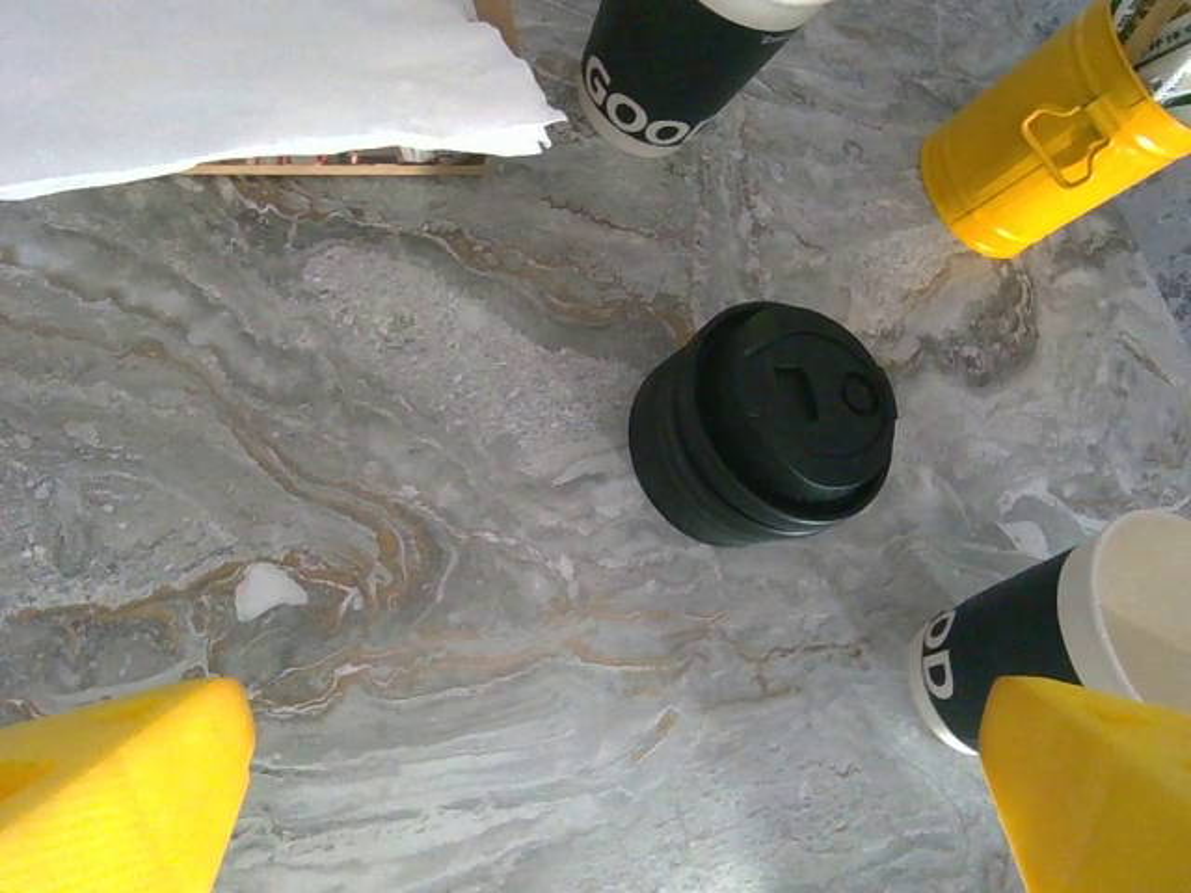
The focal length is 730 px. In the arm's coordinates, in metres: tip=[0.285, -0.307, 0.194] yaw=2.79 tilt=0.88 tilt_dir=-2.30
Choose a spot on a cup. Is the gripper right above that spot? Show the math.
Cup: pixel (1098, 618)
Going straight down, the gripper lands at: (403, 716)
Gap right in the picture ≈ 0.195 m
Gap up in the picture ≈ 0.030 m
Picture right, in the arm's axes = (cos(yaw), sin(yaw)) = (cos(2.79), sin(2.79)) = (-0.939, 0.344)
Picture up, in the arm's axes = (-sin(yaw), cos(yaw)) = (-0.344, -0.939)
Move = gap right * picture right + gap up * picture up = 0.195 * (-0.939, 0.344) + 0.030 * (-0.344, -0.939) = (-0.193, 0.039) m
Target = tip + move = (0.285, -0.307) + (-0.193, 0.039) = (0.092, -0.268) m
Length of the move = sqrt((-0.193)^2 + 0.039^2) = 0.197 m
Lined up (within 0.02 m)? 0.197 >= 0.02, so no
